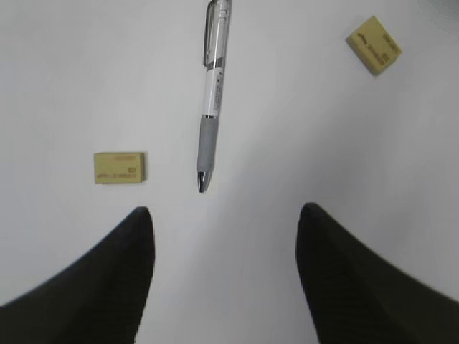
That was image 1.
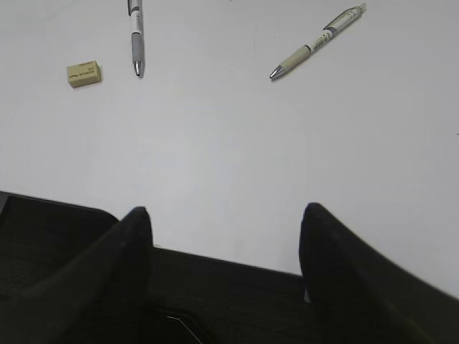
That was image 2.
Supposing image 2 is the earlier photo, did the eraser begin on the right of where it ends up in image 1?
no
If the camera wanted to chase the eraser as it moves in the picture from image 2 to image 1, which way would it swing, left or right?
right
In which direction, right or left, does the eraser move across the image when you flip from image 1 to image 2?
left
